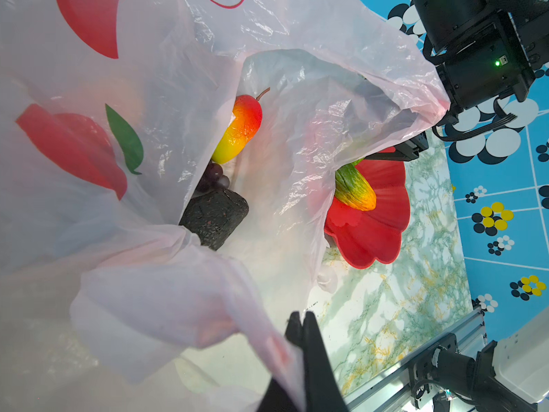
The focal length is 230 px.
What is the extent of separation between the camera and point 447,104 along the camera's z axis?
0.176 meters

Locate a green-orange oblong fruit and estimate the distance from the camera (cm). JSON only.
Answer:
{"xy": [354, 187], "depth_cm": 33.5}

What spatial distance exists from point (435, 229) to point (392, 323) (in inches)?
11.00

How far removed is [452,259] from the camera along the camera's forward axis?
0.575 m

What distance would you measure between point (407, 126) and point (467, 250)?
2.229ft

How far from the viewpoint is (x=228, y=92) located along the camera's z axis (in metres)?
0.172

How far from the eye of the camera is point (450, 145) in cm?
69.7

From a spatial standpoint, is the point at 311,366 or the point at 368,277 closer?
the point at 311,366

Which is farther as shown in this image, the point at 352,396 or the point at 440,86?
the point at 352,396

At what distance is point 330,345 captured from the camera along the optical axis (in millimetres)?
329

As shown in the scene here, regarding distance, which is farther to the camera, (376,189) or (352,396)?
(376,189)

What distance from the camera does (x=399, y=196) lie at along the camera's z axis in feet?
1.328

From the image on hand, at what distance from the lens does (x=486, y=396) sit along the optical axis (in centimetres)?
35.7

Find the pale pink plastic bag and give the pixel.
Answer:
(63,214)

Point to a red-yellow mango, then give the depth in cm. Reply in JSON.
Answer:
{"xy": [238, 128], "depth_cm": 24.7}

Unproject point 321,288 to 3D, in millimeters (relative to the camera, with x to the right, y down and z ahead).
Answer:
(71, 111, 336)

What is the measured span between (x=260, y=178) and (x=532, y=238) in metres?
0.741

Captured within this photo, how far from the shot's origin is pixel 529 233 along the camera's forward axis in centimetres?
53.6

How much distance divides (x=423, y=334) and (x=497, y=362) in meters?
0.126

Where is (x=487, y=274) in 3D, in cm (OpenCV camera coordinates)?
(61.6, 18.7, 61.1)

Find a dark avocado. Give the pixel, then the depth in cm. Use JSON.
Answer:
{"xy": [215, 217], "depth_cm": 21.6}
